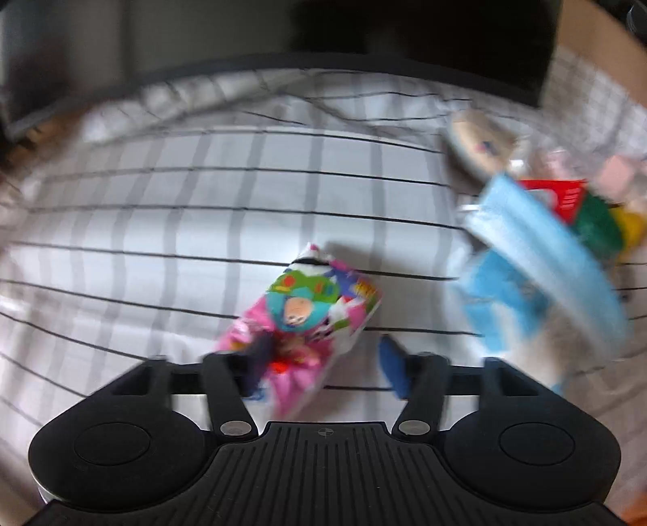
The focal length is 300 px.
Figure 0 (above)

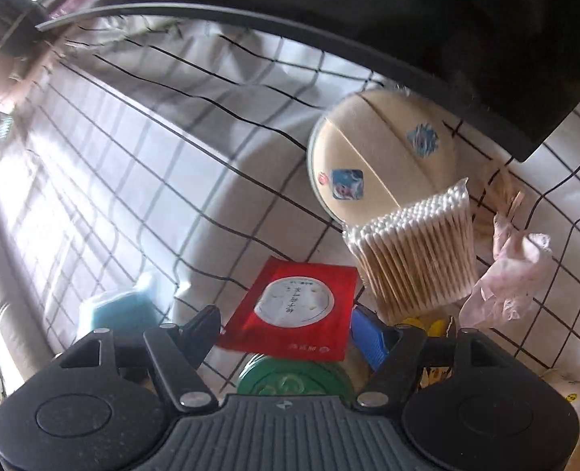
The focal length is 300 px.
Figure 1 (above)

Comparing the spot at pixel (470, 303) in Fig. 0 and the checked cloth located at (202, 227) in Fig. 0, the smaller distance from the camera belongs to the spot at pixel (470, 303) in Fig. 0.
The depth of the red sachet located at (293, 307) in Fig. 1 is 15.0 centimetres.
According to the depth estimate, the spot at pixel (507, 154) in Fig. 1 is 18.0 centimetres from the camera.
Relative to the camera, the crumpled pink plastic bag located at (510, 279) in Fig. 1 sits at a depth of 14.4 centimetres.
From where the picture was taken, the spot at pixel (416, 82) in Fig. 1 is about 13.4 centimetres away.
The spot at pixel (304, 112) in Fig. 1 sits 21.6 centimetres from the camera.
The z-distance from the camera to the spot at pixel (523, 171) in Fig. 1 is 17.8 centimetres.
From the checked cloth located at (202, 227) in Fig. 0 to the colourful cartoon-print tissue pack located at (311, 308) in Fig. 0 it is 10.2 centimetres.
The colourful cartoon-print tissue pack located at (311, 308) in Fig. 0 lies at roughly 14.0 centimetres from the camera.
